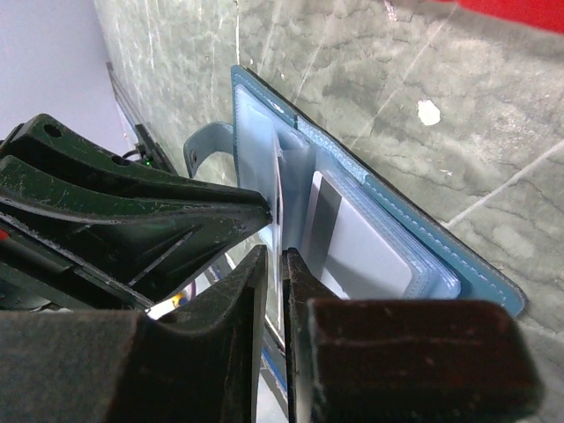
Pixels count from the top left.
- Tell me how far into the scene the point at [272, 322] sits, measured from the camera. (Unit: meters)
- About 0.286 meters
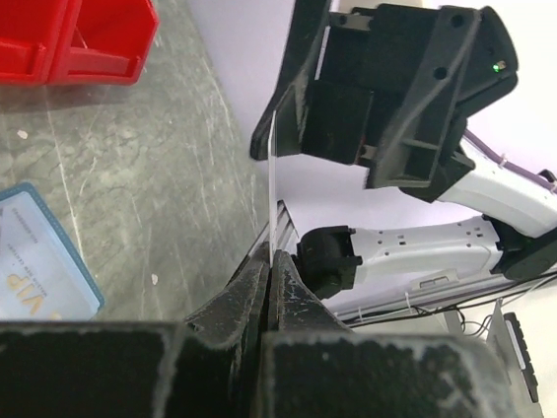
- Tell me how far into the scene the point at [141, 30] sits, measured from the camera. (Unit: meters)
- About 0.364 meters
